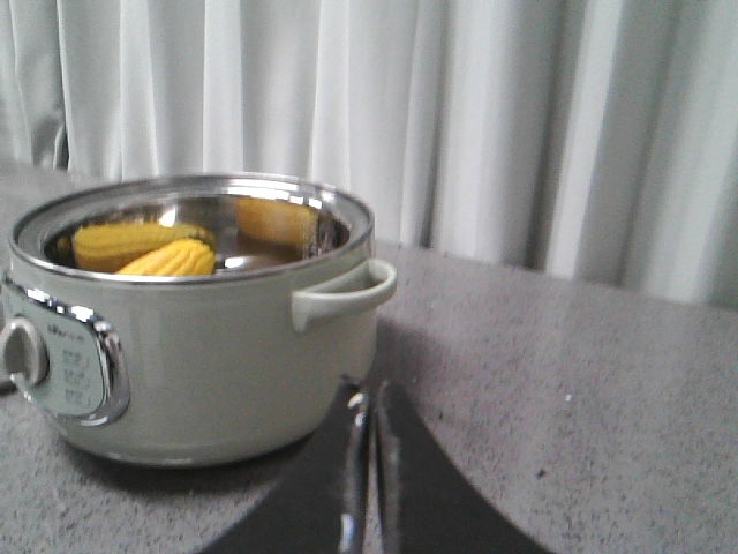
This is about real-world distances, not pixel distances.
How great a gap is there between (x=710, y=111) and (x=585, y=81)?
0.422 feet

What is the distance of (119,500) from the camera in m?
0.332

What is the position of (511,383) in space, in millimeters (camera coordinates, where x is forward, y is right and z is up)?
(460, 112, -97)

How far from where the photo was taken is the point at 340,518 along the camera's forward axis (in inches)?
2.67

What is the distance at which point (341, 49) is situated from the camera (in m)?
0.732

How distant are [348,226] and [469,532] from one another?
0.366 metres

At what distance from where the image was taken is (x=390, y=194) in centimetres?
75.0

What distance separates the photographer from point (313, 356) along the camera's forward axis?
338 mm

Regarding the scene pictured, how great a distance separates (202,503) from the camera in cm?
33.0

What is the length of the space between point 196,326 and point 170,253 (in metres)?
0.166

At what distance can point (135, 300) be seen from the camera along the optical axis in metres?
0.295

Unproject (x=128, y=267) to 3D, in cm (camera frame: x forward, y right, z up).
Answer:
(42.9, -18.5, -0.2)

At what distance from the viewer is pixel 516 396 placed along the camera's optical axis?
443 mm

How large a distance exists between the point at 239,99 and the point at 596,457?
0.678m

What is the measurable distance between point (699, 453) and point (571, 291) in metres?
0.274

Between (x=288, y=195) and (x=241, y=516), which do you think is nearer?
(x=241, y=516)

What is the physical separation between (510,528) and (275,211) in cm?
45.5

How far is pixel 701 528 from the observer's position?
0.328m

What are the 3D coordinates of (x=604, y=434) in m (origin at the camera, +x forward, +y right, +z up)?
(0.404, 0.164, -0.120)

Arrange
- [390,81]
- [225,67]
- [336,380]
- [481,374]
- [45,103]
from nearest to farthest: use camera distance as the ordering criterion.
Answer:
[336,380]
[481,374]
[390,81]
[225,67]
[45,103]

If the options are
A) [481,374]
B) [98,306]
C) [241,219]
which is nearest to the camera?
[98,306]

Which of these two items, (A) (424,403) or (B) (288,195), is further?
(B) (288,195)
